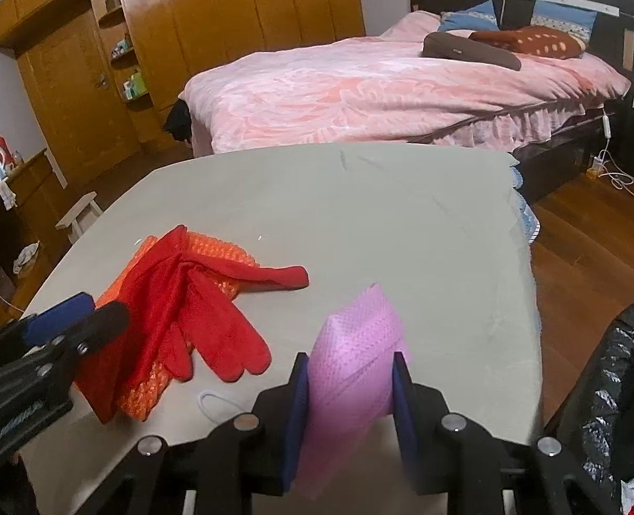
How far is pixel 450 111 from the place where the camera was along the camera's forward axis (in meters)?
0.628

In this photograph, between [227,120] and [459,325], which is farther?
[227,120]

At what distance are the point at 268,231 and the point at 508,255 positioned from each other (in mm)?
192

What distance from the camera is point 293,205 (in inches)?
11.70

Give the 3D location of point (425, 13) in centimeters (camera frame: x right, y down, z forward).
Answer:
(73.6, -186.4, 180.0)

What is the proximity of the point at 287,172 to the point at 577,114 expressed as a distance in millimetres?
1211

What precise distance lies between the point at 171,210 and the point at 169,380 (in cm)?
24.0

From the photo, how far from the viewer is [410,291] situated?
0.192 metres

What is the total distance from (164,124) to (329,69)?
1.328 metres

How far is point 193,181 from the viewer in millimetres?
411

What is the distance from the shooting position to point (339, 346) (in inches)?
4.02

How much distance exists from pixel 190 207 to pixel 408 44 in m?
1.440

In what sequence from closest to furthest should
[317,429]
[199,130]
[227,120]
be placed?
[317,429] < [227,120] < [199,130]

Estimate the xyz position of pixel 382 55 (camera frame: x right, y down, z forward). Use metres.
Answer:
(0.206, -0.713, 0.950)

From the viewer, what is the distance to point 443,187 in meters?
0.271

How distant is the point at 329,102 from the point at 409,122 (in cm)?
16.7

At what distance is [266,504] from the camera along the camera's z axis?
115mm

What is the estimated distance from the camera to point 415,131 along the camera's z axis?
60.0cm

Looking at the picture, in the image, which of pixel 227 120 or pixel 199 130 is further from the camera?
pixel 199 130

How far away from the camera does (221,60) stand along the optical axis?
8.052 ft

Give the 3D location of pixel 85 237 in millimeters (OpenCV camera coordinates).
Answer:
(-360, -39, 402)

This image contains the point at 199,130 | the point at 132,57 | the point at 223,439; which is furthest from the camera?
the point at 132,57

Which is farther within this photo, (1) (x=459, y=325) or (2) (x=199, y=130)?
(2) (x=199, y=130)
